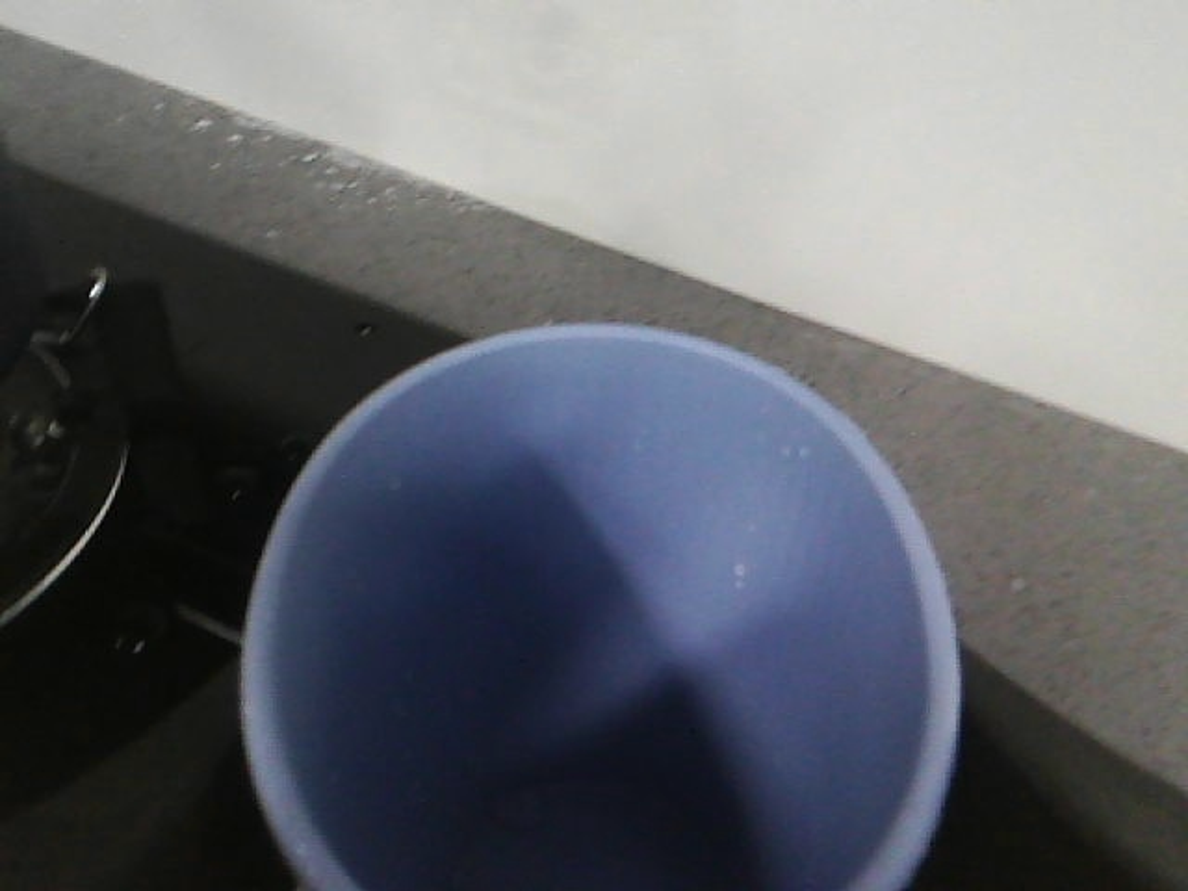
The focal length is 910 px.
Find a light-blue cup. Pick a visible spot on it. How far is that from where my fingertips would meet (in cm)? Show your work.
Where the fingertips would meet: pixel (606, 673), depth ≈ 11.7 cm
Light-blue cup: pixel (600, 622), depth ≈ 15.2 cm
Ahead = object depth - fingertip depth = 15.2 - 11.7 = 3.5 cm
Right of the fingertips ≈ -0.1 cm
Down from the fingertips ≈ 0.1 cm
Total distance = √(ahead² + right² + down²) = √(3.5² + (-0.1)² + 0.1²) = 3.5 cm
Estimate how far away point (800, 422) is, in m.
0.117
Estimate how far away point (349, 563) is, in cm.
11.7
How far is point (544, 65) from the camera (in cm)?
37.5
